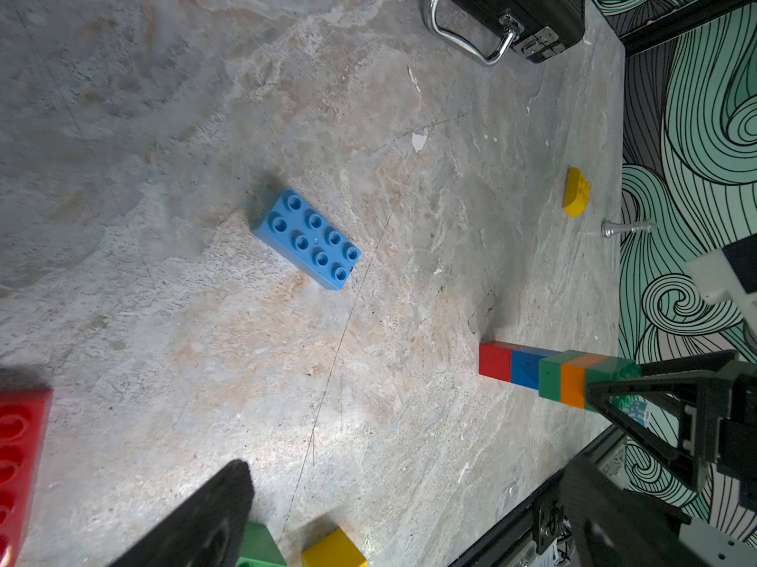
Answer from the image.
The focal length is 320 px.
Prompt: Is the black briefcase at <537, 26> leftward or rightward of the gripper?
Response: right

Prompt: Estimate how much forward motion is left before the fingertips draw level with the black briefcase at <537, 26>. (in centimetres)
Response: 35.5

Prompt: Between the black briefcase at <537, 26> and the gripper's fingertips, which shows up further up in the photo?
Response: the black briefcase at <537, 26>

